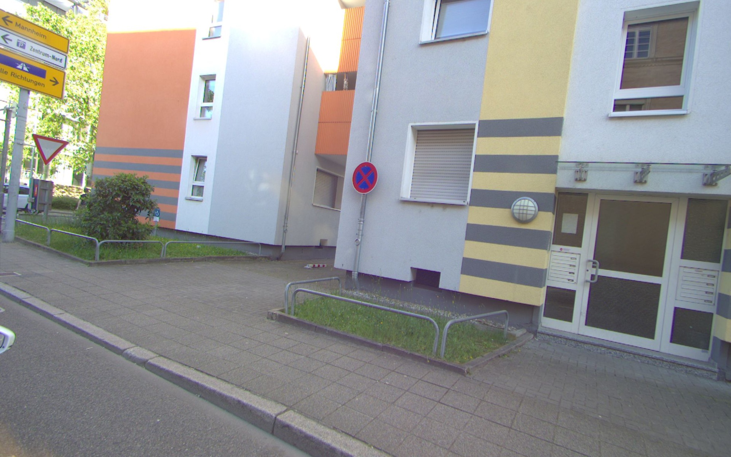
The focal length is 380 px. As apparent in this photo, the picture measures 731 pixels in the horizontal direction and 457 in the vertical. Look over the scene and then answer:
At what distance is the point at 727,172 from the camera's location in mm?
4729

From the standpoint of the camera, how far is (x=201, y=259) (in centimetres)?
996

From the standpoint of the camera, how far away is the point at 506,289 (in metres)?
5.96

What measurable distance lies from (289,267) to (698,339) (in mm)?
9057

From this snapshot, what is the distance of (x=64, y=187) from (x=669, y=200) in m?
47.5

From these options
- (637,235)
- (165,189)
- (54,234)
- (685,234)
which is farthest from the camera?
(165,189)

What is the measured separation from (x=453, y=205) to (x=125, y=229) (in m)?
7.84

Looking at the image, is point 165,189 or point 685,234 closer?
point 685,234

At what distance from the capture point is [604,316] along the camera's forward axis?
18.5ft

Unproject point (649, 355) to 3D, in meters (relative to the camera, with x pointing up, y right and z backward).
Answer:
(-1.53, 3.85, -5.12)

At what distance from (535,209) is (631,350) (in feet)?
7.55

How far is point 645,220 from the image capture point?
678 cm

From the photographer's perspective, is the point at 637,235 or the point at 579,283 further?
the point at 637,235

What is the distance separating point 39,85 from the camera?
9.56 meters

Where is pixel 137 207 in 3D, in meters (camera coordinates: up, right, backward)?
(0.72, -5.54, -9.06)

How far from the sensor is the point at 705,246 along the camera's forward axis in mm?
5118

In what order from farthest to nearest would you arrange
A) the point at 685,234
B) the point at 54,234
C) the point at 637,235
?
the point at 54,234 → the point at 637,235 → the point at 685,234

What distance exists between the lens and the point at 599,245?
570cm

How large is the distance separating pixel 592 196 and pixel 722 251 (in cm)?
168

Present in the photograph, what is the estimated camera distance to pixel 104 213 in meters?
9.11

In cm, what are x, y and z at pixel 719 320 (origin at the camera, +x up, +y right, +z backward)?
(-104, 468, -500)

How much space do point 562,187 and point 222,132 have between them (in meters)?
11.1

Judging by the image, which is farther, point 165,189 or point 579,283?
point 165,189
